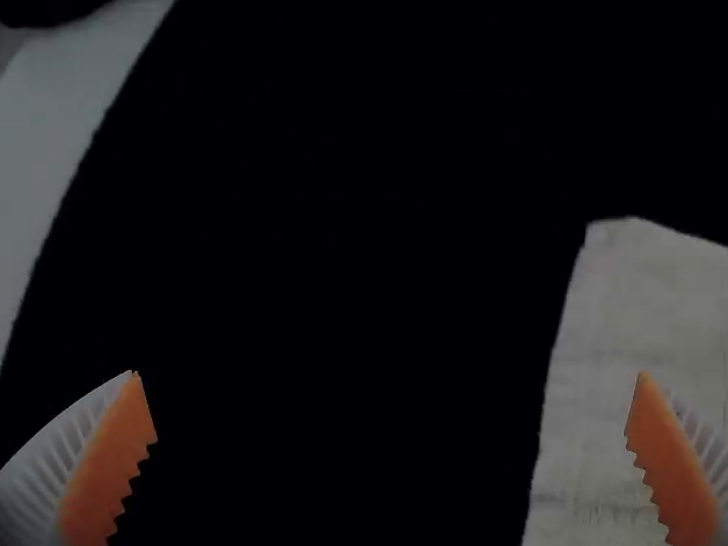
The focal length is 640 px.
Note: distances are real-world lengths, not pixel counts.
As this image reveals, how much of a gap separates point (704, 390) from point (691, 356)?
0.059 ft

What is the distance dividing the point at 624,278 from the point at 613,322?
25 millimetres

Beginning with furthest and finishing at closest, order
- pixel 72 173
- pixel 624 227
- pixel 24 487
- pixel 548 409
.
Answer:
pixel 72 173 → pixel 624 227 → pixel 548 409 → pixel 24 487

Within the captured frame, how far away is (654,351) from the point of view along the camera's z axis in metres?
0.258

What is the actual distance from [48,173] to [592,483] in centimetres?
40.2

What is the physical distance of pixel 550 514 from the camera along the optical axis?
225 mm

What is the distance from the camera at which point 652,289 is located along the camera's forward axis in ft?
0.908

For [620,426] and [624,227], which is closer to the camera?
[620,426]

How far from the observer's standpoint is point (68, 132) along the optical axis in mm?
432

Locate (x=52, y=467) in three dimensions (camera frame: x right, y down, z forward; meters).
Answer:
(-0.053, 0.032, 0.090)

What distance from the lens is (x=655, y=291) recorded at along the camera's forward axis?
0.904 ft

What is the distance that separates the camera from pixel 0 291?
1.135 ft

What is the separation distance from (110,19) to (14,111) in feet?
0.468

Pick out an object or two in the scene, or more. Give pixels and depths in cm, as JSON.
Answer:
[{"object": "towel", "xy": [647, 344], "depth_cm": 26.0}]

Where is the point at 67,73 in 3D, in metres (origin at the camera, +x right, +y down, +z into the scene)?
(-0.272, -0.182, 0.491)

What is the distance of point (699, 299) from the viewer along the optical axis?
270mm

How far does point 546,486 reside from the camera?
0.760ft

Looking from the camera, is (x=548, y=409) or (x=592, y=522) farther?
(x=548, y=409)
